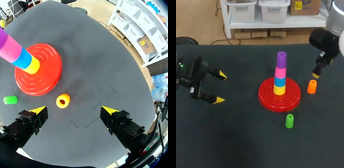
The estimated distance from the surface at [39, 121] to the surface at [39, 111] is 15 millimetres.
The range from the camera to the surface at [48, 29] is 215 millimetres.
Comparing how far the orange cylinder @ [62, 100] and the surface at [39, 121] are from the camera, the nearer is the surface at [39, 121].
